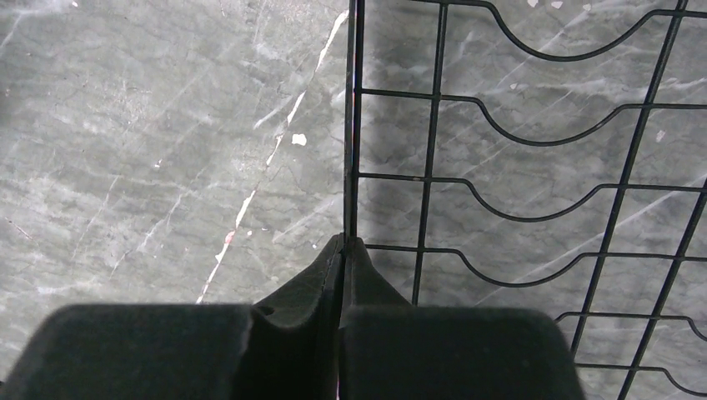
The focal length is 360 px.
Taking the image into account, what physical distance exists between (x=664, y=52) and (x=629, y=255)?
0.350ft

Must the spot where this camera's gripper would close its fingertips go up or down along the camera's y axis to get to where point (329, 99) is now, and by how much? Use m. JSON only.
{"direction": "up", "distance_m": 0.066}

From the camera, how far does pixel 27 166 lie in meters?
0.188

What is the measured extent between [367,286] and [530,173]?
13.2 centimetres

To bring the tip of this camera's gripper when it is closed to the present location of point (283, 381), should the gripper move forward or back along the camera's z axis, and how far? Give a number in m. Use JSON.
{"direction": "back", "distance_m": 0.099}

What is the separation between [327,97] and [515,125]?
0.304ft

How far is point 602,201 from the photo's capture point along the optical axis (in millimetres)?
190

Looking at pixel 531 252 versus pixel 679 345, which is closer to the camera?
pixel 531 252

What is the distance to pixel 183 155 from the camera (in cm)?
18.4

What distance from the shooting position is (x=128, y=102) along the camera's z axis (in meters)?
0.175

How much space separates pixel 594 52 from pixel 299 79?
0.446 ft

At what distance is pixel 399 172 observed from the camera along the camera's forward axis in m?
0.186

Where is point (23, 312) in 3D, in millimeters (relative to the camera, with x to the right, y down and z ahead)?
(-210, 71, 223)

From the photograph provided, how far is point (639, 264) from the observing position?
8.01 inches

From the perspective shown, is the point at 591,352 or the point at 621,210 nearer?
the point at 621,210

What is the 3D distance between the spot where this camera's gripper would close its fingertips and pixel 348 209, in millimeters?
42

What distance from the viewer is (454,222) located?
0.196 meters

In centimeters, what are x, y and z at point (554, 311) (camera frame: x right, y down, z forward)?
(11.7, 6.8, 21.6)

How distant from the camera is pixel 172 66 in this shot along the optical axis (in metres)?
0.168

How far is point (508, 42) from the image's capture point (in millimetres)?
163

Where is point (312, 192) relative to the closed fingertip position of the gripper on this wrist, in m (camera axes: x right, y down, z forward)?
(-0.019, -0.022, 0.041)

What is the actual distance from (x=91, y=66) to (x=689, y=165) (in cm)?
29.8

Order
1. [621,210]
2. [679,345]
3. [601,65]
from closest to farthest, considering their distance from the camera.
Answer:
[601,65]
[621,210]
[679,345]

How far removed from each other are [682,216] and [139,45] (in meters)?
0.287

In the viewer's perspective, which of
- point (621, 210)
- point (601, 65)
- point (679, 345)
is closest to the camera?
point (601, 65)

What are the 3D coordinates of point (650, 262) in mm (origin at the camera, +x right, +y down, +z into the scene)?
(165, 37, 203)

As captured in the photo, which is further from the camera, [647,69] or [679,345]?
[679,345]
